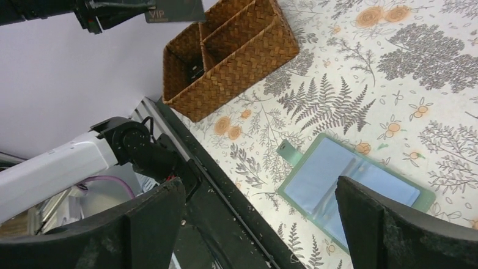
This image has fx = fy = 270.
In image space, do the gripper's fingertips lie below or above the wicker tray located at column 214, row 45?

below

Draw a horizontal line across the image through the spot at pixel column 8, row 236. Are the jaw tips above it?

yes

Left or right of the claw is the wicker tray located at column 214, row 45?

left

